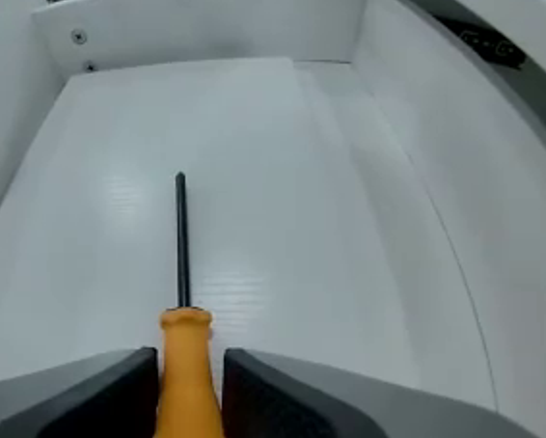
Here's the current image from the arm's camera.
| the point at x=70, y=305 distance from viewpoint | 100 millimeters |
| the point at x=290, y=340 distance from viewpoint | 110 millimeters |
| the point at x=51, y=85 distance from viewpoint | 177 millimeters |
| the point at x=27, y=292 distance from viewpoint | 98 millimeters |
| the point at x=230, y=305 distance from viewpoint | 113 millimeters |
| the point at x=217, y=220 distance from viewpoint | 132 millimeters |
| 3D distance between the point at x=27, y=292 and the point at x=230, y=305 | 92 millimeters |
